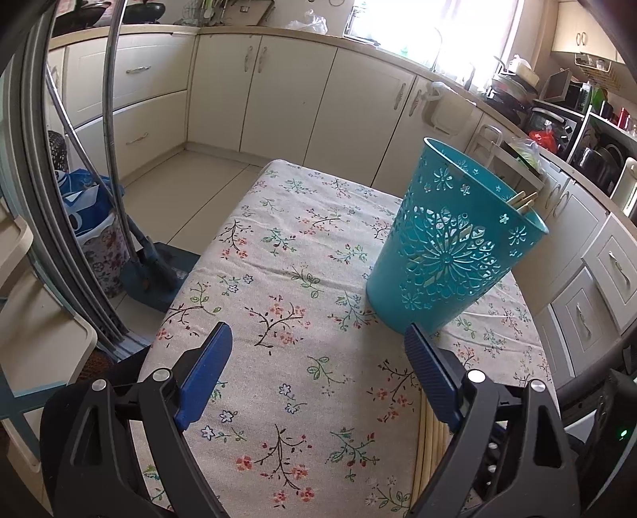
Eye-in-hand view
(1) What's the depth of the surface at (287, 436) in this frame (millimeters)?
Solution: 131 mm
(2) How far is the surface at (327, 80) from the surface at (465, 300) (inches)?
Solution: 43.9 in
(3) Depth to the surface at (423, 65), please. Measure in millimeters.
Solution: 1081 mm
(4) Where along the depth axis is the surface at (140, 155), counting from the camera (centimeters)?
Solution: 87.6 cm
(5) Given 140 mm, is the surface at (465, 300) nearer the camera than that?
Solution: no
